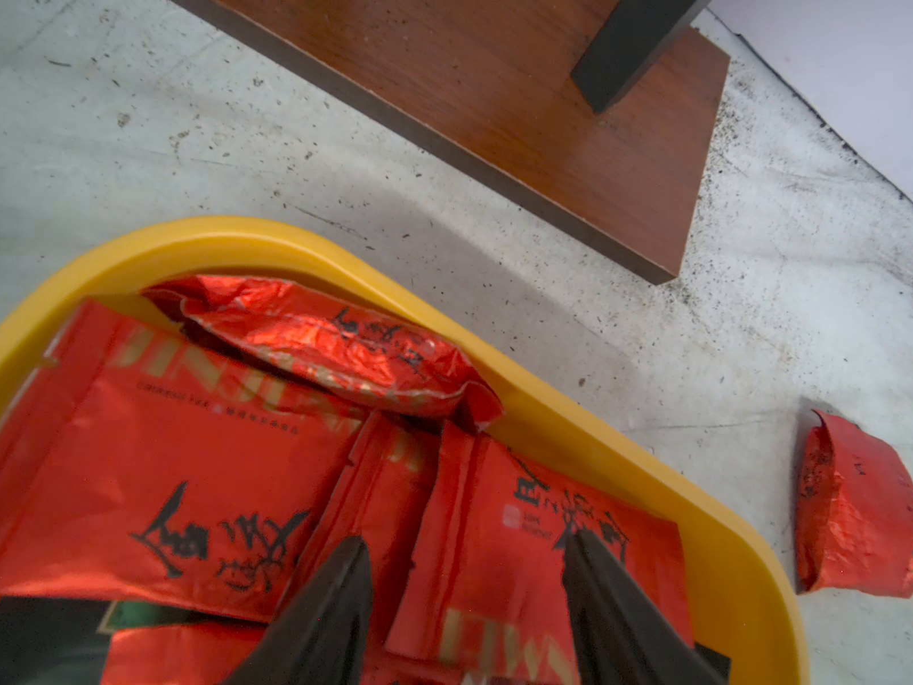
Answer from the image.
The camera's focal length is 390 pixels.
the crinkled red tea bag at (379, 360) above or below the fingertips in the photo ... Above.
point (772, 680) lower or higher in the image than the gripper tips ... Lower.
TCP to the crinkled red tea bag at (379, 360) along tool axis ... 24mm.
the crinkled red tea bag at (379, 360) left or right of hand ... Left.
